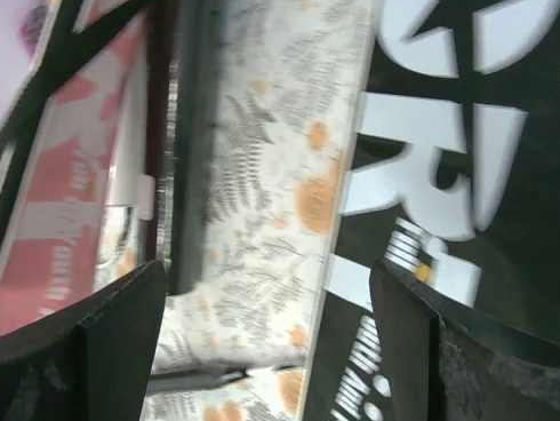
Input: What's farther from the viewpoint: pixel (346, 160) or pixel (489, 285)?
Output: Pixel (346, 160).
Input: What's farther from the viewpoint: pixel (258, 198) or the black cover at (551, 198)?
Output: Pixel (258, 198).
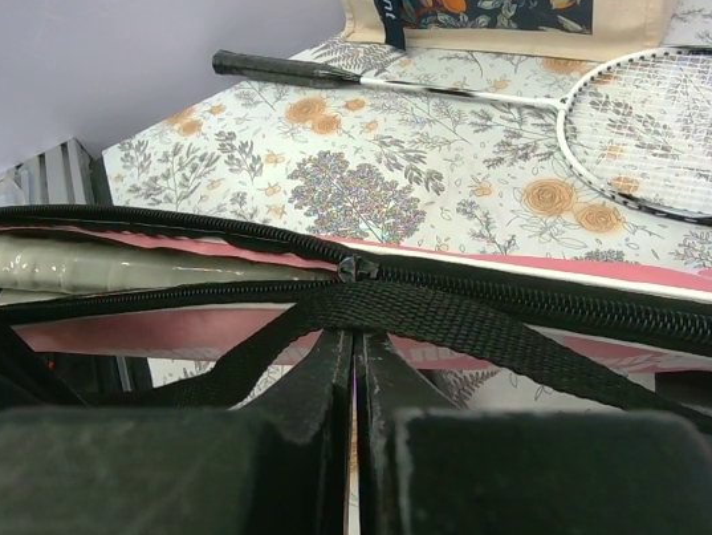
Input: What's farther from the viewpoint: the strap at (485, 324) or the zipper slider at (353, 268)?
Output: The zipper slider.
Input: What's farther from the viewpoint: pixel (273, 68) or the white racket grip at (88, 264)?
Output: Pixel (273, 68).
